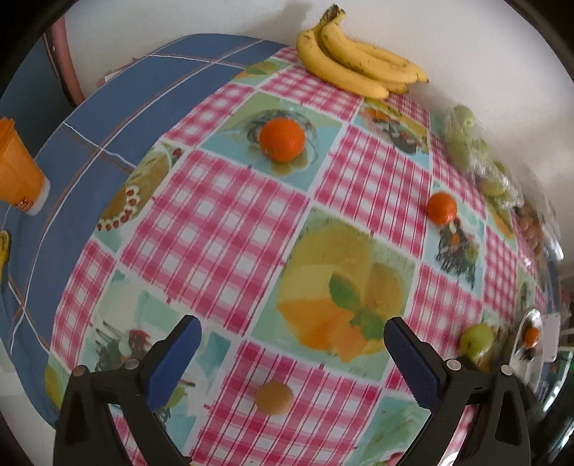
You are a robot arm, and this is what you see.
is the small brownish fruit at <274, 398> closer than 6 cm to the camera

no

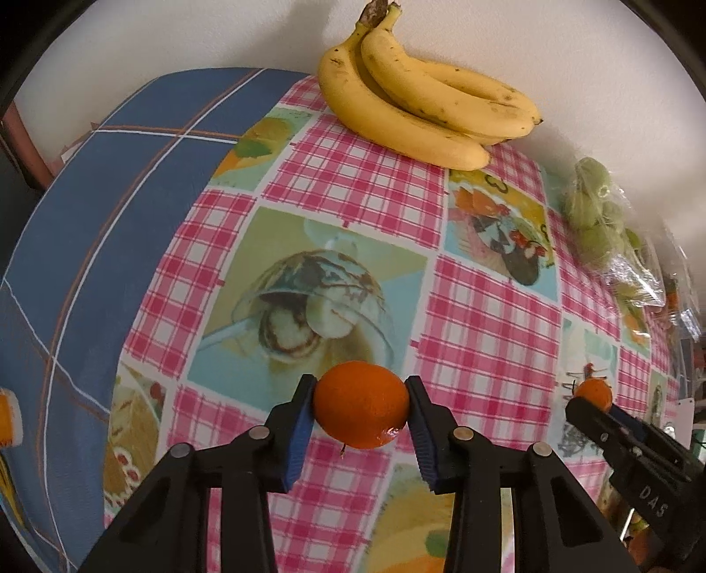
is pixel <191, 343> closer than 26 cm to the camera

yes

